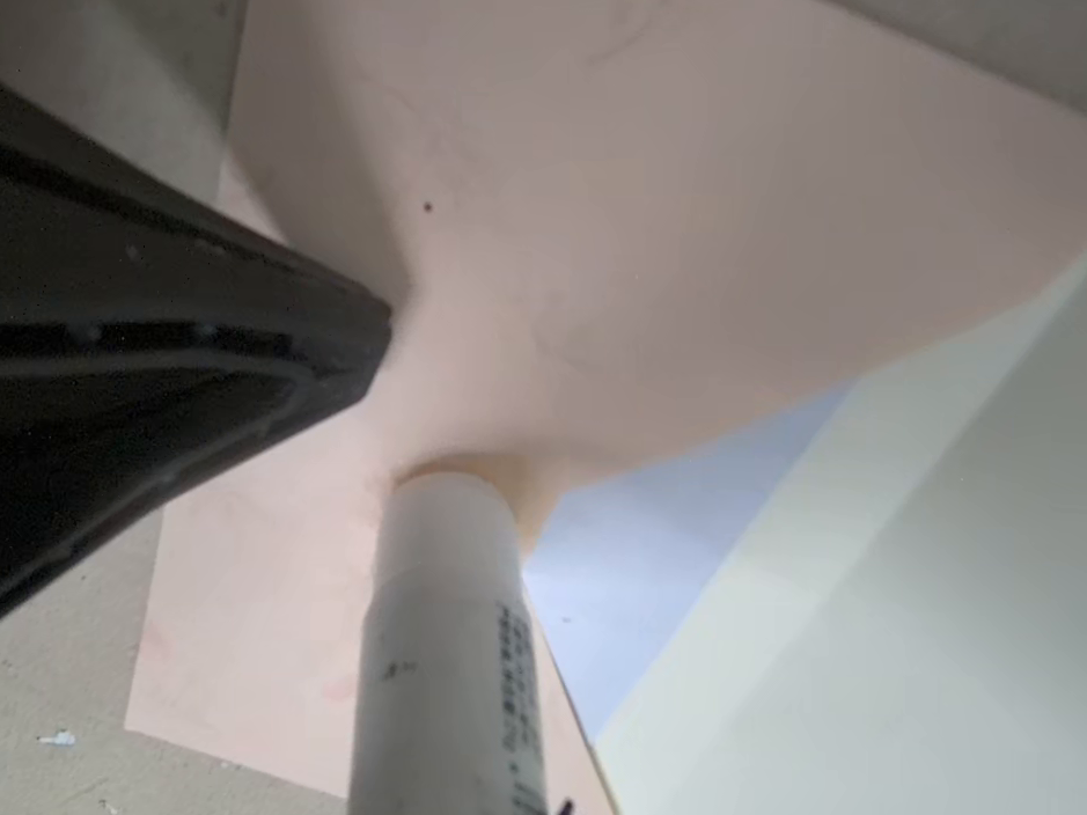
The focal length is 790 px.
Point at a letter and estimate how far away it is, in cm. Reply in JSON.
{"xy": [653, 568], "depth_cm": 13.3}
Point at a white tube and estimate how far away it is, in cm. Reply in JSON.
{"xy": [448, 667], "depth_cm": 9.7}
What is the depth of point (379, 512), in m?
0.134
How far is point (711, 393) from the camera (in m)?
0.115
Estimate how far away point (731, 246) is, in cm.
10.5
